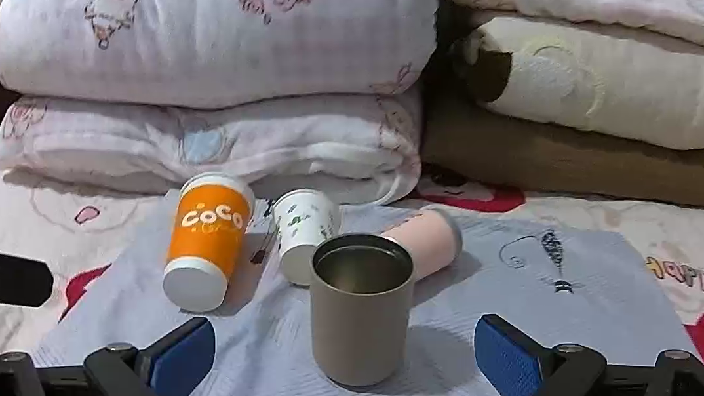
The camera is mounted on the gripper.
Input: Please provide the camera-relative position of the taupe cylindrical cup as an (x, y, z) triple in inches, using the convention x right, y down, z forward.
Output: 0.4, 1.5, 14.6
